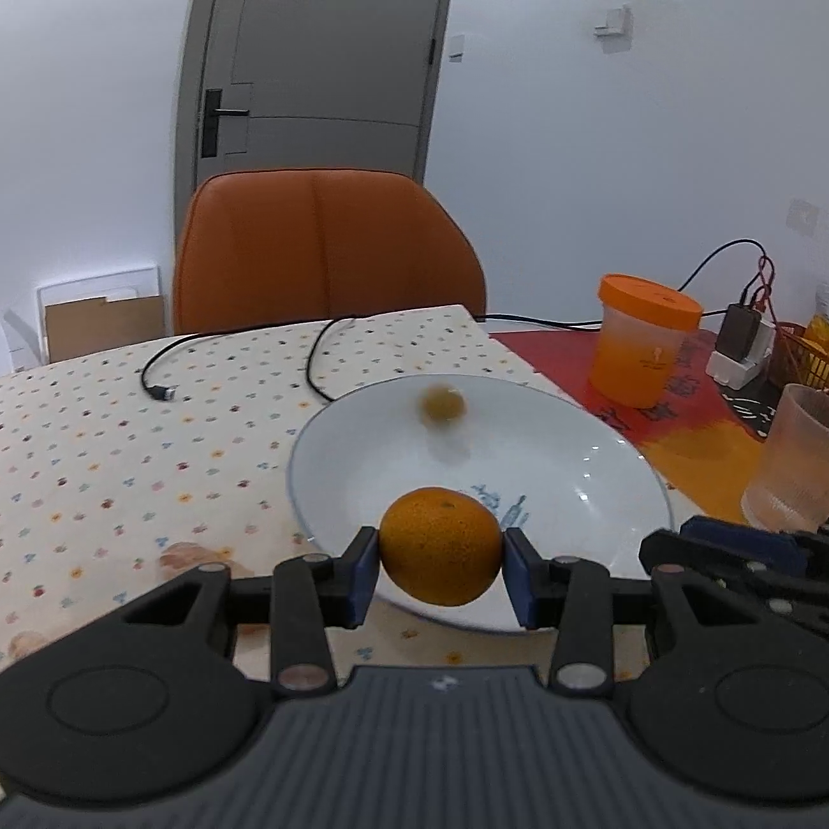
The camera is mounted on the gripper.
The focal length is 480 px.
Prompt: Is it false that the orange-lidded cup sits right of the photo's centre?
[A] no
[B] yes
Response: [A]

Prompt: Between the claim that the orange-lidded cup is further left than the small brownish fruit at column 442, row 403 and the claim that the small brownish fruit at column 442, row 403 is further left than the orange-lidded cup, which is correct, the second claim or the first claim?
[A] the second claim
[B] the first claim
Response: [A]

